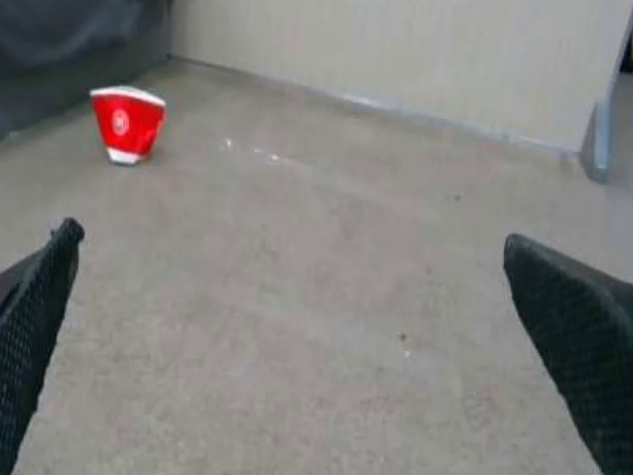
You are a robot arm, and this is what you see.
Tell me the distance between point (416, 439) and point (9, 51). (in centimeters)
That's roughly 90.1 cm.
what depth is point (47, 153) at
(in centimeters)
I'd estimate 96.1 cm.
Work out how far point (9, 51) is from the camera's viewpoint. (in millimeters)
Depth: 912 mm.
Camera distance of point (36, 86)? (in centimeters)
Maybe 102.7 cm.
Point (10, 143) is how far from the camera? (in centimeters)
I'd say 97.8 cm.
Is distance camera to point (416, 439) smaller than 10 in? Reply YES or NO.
NO.
